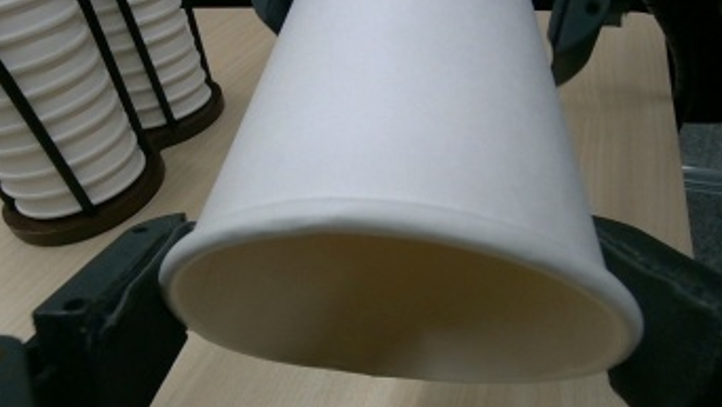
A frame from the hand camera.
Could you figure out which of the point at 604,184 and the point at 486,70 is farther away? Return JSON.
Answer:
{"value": "point at 604,184"}
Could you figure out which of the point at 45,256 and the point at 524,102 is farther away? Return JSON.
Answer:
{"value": "point at 45,256"}
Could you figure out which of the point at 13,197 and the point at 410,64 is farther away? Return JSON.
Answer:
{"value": "point at 13,197"}
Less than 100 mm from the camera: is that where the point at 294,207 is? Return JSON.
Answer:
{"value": true}
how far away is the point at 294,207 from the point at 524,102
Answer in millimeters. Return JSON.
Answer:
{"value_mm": 39}
